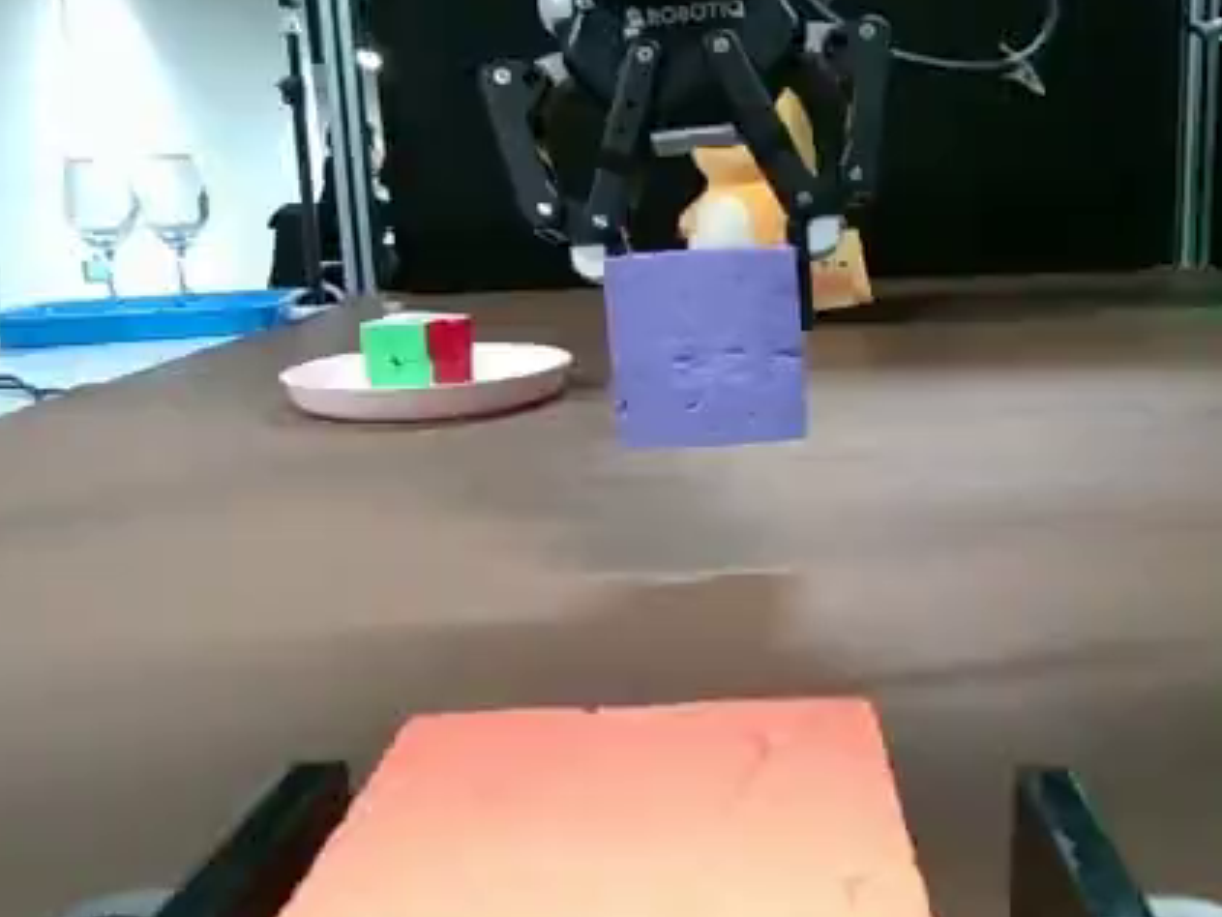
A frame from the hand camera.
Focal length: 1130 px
Along the image's vertical axis, the orange foam block at x=558, y=901 is displaced from the purple block at x=706, y=343 in this direction: down.
Along the camera's depth axis, the orange foam block at x=558, y=901 relative to the purple block at x=706, y=343 is closer.
